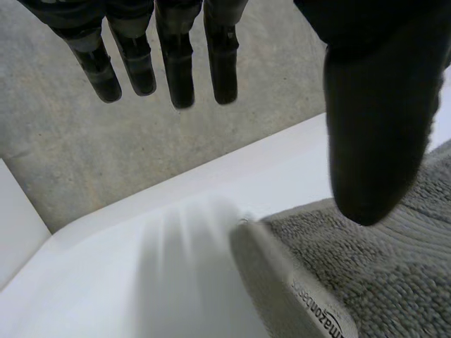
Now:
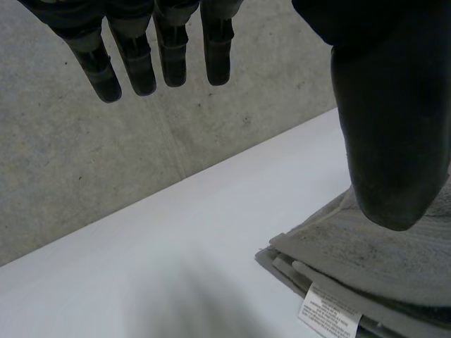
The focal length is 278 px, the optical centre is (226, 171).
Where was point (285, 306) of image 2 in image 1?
out of view
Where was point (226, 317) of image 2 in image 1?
out of view
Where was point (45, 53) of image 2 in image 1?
out of view
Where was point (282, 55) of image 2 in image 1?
out of view
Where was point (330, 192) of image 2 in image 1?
out of view
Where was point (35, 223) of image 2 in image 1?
[170, 148]
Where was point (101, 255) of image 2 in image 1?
[266, 175]
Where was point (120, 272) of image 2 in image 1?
[313, 187]
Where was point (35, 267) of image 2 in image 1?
[179, 190]
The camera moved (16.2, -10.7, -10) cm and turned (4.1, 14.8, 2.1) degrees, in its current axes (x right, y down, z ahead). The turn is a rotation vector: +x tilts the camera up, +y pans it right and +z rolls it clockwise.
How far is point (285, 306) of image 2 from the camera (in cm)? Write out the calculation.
In image 1: out of view, so can't triangulate
Estimated depth ≈ 24.5 cm
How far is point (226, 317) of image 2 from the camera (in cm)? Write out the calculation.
In image 1: out of view, so can't triangulate
Estimated depth ≈ 25.6 cm
